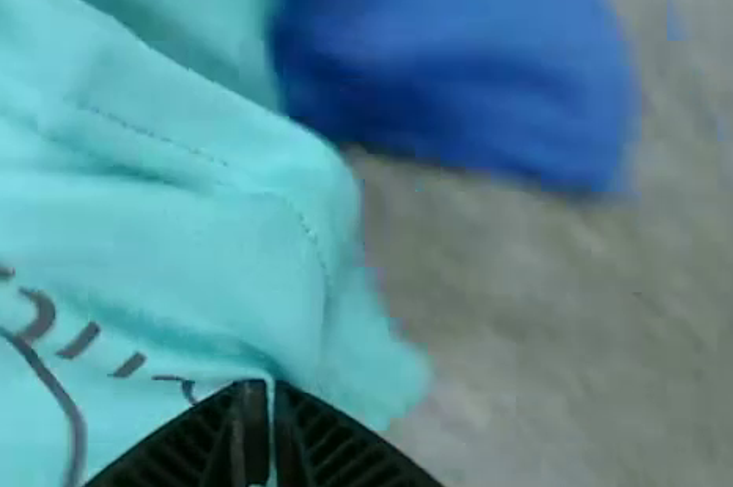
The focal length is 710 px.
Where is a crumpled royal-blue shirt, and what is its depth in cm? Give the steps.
Position in the image: (442, 41)
Opposite edges: (274, 55), (626, 55)
Span in pixels = 626 − 274 = 352 px
Physical span ≈ 9.2 cm
Distance from the camera = focal length × physical span ÷ span in pixels = 710 × 9.2 ÷ 352 = 18.6 cm
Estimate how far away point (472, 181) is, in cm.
19.5
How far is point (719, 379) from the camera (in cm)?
21.4
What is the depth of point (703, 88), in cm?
19.3
